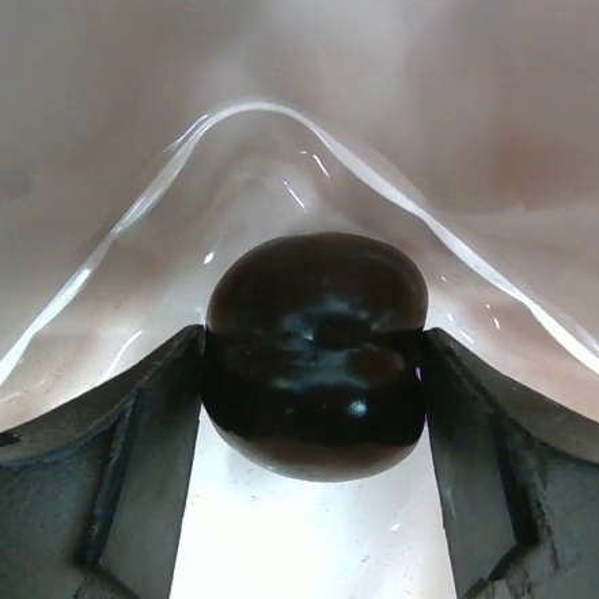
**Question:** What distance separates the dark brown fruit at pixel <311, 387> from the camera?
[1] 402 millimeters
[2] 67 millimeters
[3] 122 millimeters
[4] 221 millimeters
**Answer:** [3] 122 millimeters

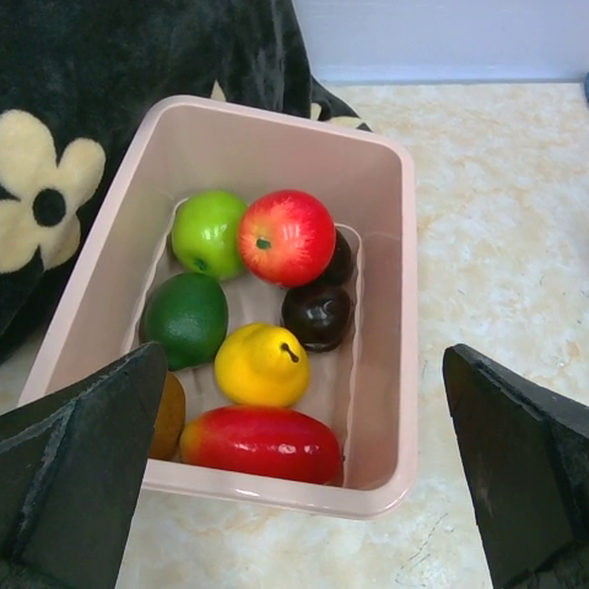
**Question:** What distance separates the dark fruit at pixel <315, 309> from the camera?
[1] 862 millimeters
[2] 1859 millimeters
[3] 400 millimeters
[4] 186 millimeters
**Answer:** [3] 400 millimeters

